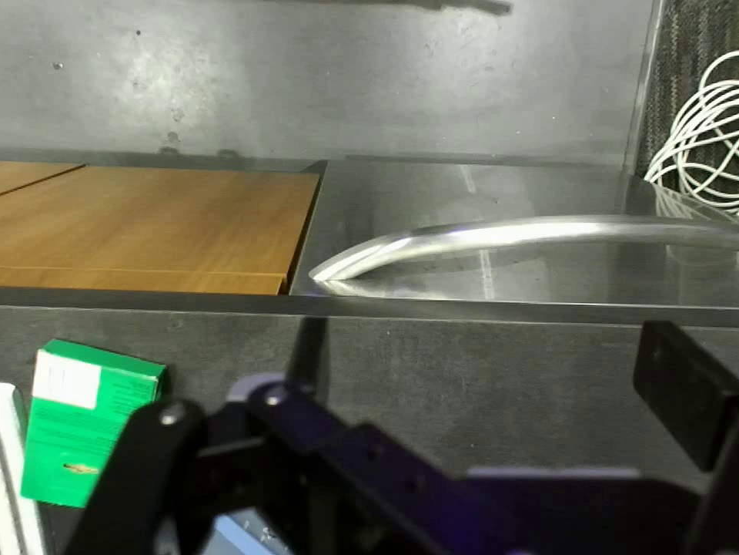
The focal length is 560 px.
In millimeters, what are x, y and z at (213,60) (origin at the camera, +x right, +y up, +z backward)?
(-305, 425, -1115)

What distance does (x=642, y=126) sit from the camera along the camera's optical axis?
47.01 inches

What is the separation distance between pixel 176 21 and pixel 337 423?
1172 millimetres

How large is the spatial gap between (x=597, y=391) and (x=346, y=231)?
0.376m

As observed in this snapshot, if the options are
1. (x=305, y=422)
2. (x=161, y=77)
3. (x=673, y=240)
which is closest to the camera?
(x=305, y=422)

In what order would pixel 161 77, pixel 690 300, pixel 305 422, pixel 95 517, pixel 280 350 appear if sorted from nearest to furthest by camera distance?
pixel 95 517 < pixel 305 422 < pixel 280 350 < pixel 690 300 < pixel 161 77

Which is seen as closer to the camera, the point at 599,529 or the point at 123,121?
the point at 599,529

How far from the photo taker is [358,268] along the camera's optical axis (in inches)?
19.51

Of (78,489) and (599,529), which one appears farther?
(78,489)

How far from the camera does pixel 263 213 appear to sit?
80.8 centimetres

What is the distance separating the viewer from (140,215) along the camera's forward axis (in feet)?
2.543

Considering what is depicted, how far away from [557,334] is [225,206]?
558 mm

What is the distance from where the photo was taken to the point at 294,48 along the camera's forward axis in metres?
1.111

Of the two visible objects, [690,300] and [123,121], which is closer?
[690,300]

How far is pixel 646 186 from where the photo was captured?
3.558 ft

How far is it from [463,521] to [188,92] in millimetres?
1192

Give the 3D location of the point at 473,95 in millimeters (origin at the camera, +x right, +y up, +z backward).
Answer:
(213, 372, -1149)

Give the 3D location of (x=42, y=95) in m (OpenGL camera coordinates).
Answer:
(-0.644, 0.360, -1.129)

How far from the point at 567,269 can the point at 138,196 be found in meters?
0.654

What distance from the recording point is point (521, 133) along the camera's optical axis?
1179 mm

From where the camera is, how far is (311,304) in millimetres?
417

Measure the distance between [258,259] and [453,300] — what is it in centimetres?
27.1

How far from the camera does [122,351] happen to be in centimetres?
41.6
